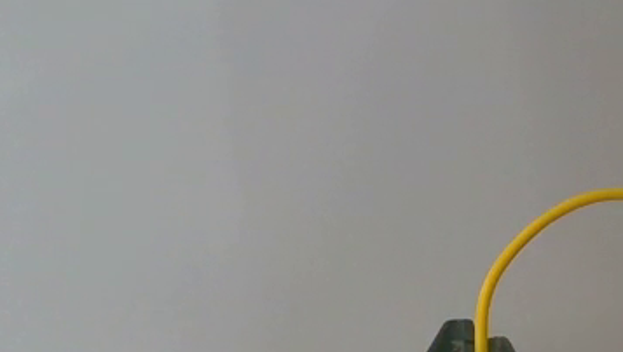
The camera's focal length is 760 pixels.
Q: What distance is the spot at x=590, y=155 from the camera at?
A: The camera is separated from the spot at x=590, y=155 by 54.7 cm.
Q: What distance is the spot at x=400, y=88 from the camera at?
A: The camera is separated from the spot at x=400, y=88 by 52.7 cm.
Q: What distance is the spot at x=77, y=32 from the camera at?
A: The camera is separated from the spot at x=77, y=32 by 50.5 cm.
Q: What distance is the spot at x=437, y=68 from the camera at?
A: The camera is separated from the spot at x=437, y=68 by 52.5 cm.
Q: What distance is the spot at x=545, y=166 from the camera at?
A: The camera is separated from the spot at x=545, y=166 by 54.6 cm.
